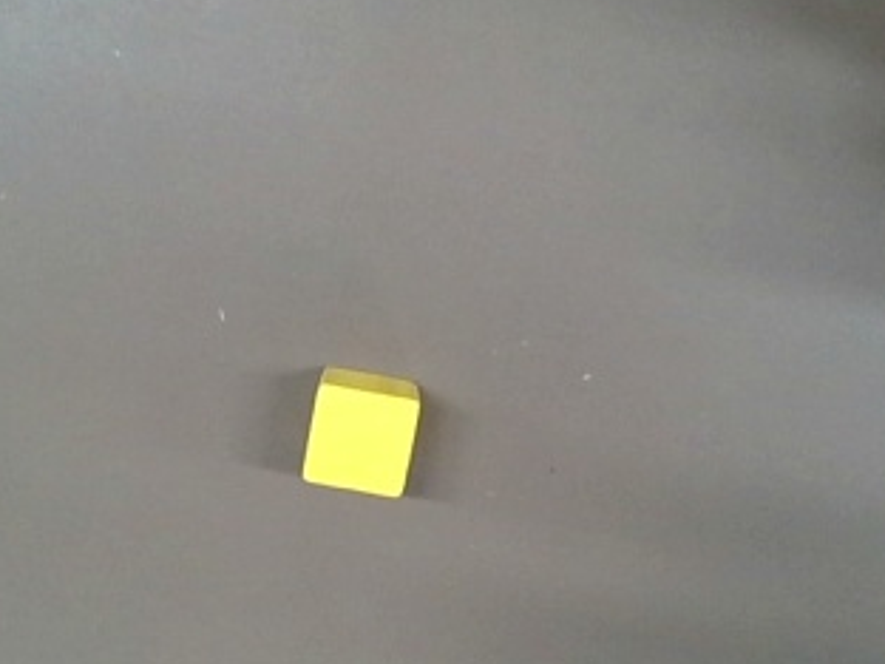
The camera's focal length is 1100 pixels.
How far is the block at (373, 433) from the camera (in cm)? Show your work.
Physical span ≈ 5.2 cm
Opposite edges: (310, 422), (416, 442)
Apparent span = √((416 - 310)² + (442 - 422)²) = 108 px
Depth = focal length · physical span / apparent span = 1100 · 5.2 / 108 = 53.0 cm
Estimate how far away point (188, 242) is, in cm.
57.0
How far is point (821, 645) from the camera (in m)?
0.579
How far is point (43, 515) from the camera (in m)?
0.599
